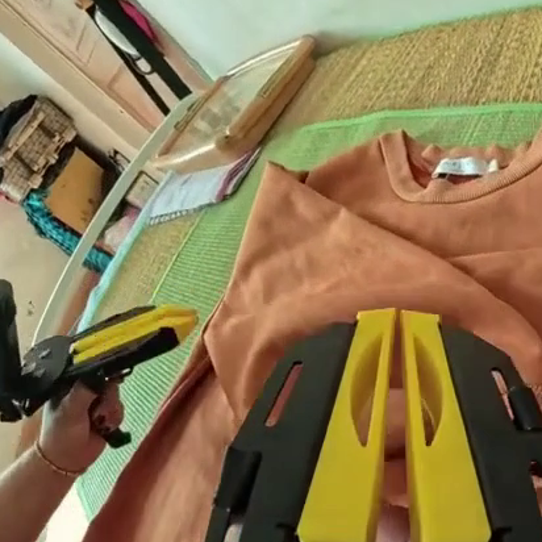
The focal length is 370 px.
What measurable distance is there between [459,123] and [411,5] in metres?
0.359

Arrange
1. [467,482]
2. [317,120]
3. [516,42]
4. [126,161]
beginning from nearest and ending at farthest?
[467,482] < [516,42] < [317,120] < [126,161]

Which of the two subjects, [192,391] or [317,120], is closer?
[192,391]

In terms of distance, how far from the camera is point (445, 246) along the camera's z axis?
0.296m

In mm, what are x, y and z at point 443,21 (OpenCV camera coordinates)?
(266, -460, 533)

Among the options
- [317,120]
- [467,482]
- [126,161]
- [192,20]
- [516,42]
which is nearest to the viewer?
[467,482]

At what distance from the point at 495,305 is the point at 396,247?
0.113 metres

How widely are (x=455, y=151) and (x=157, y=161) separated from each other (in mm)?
738

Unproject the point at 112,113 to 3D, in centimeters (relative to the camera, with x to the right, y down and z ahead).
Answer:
(-93.1, -87.2, 197.6)

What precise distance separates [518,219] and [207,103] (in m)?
0.909

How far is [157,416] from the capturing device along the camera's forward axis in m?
0.468

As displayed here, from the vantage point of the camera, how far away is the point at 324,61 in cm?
74.2

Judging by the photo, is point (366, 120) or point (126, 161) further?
point (126, 161)

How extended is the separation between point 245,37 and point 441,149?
732 millimetres

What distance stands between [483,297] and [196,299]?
1.440 feet

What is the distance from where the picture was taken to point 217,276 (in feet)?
1.842

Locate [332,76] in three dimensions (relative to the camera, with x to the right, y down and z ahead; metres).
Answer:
(0.096, -0.378, 0.668)

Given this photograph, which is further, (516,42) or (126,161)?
(126,161)

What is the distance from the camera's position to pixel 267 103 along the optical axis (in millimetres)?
680

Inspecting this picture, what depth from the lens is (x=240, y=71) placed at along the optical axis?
0.937 meters

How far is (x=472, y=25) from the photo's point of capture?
471mm

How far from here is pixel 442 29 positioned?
51.8cm

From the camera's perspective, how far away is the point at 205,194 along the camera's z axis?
0.721 m
